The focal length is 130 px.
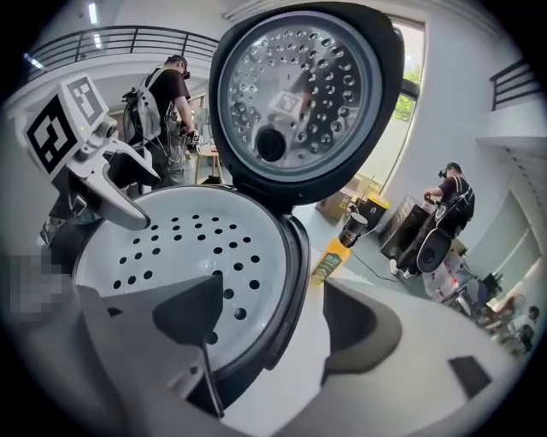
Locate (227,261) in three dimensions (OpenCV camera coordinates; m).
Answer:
(-0.045, 0.044, 0.117)

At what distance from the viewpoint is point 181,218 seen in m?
0.14

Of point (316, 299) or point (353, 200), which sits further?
point (353, 200)

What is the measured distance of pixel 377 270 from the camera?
1.27 metres

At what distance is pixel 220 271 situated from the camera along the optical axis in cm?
11.2

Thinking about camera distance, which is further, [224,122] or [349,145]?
[224,122]

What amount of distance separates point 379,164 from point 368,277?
204.0 cm

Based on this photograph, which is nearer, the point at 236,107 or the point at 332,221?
the point at 236,107

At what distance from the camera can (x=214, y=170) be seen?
1739 millimetres

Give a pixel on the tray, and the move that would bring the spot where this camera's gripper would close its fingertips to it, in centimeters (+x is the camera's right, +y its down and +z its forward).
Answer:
(188,248), offset (-8.3, -1.8, 1.2)

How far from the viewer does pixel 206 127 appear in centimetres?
321.7

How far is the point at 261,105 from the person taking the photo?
11.7cm

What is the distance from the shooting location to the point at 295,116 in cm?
10.6

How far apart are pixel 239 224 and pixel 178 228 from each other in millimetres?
77

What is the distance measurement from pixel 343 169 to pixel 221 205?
14.4 cm

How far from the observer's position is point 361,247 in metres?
1.57

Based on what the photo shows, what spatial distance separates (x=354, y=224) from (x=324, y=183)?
0.12 metres

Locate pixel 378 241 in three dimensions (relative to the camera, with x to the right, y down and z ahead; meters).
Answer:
(1.664, 0.419, 1.719)
